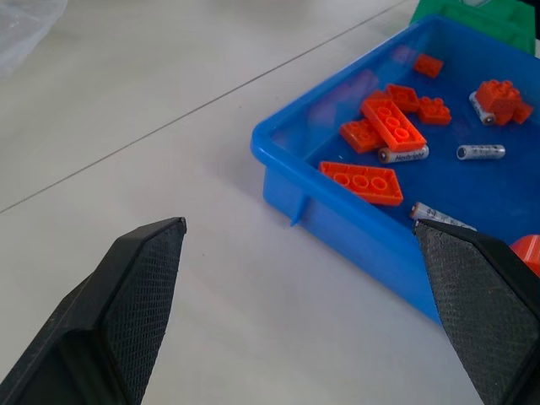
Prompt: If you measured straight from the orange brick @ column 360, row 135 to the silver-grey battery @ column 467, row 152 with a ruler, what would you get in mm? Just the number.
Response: 103

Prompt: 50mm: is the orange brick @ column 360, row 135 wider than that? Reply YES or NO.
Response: NO.

